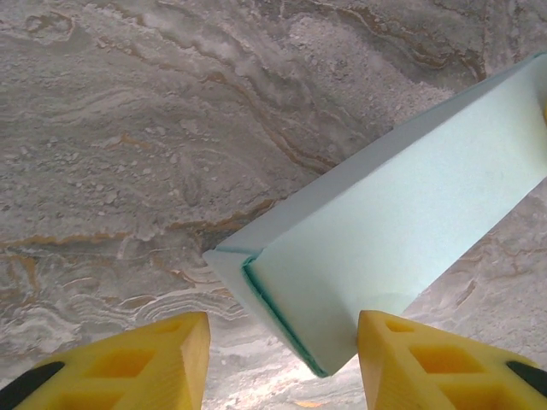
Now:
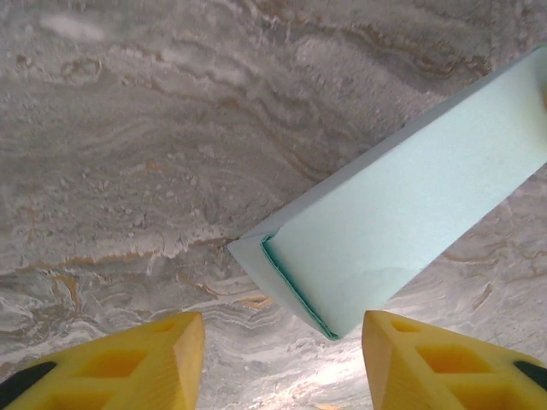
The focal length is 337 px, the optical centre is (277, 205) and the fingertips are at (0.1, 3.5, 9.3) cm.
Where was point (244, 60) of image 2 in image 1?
[233, 32]
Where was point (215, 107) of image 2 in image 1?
[201, 80]
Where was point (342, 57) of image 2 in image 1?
[337, 39]
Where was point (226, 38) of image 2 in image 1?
[216, 7]
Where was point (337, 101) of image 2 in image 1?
[330, 84]
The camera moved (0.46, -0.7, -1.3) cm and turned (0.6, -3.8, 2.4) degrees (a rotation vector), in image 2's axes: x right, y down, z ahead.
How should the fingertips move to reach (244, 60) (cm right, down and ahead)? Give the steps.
Same point in image 1: (233, 32)
Lens distortion: small
Without the rotation = (233, 32) rotated by (-0.6, 3.8, -2.4) degrees = (249, 39)
Disparity in y = 39 - 60 = -21 px
Pixels from centre = 39 - 205 = -166 px
Depth = (focal length × move down - pixels from centre × move ahead) / disparity = (337 × (-0.7) - (-166) × (-1.3)) / (-21) = (-235.9 - 215.8) / (-21) = -451.7 / (-21) = 21.5 cm
Right of the camera ≈ -2.2 cm
Down from the camera ≈ -9.4 cm
From the fingertips = (right, down, depth) - fingertips = (-2.2, -9.4, 21.5) - (0.1, 3.5, 9.3) = (-2.3, -12.9, 12.2) cm
If I closed now, would that point be between the fingertips? no
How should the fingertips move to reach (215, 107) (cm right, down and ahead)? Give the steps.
Same point in image 1: (201, 80)
Lens distortion: small
Without the rotation = (201, 80) rotated by (-0.6, 3.8, -2.4) degrees = (219, 88)
Disparity in y = 88 - 107 = -19 px
Pixels from centre = 88 - 205 = -117 px
Depth = (focal length × move down - pixels from centre × move ahead) / disparity = (337 × (-0.7) - (-117) × (-1.3)) / (-19) = (-235.9 - 152.1) / (-19) = -388 / (-19) = 20.4 cm
Right of the camera = (x - centre x) × depth / focal length = (215 - 277) × 20.4 / 337 = -3.8 cm
Down from the camera = (y - centre y) × depth / focal length = (107 - 205) × 20.4 / 337 = -5.9 cm
From the fingertips = (right, down, depth) - fingertips = (-3.8, -5.9, 20.4) - (0.1, 3.5, 9.3) = (-3.9, -9.4, 11.1) cm
If I closed now, would that point be between the fingertips? no
